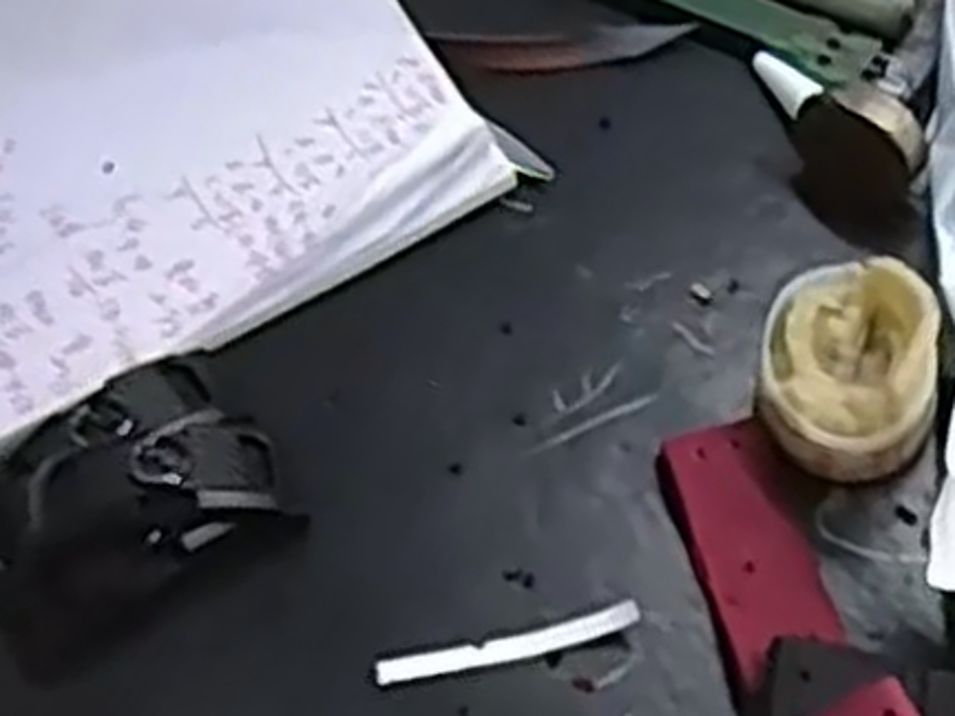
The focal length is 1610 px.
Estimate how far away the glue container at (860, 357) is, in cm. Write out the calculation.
Endpoints: (849, 261), (849, 485)
Physical span: about 5.3 cm
Span in the image = 485 - 261 = 224 px
Depth = focal length * physical span / span in the image = 1610 * 5.3 / 224 = 38.1 cm
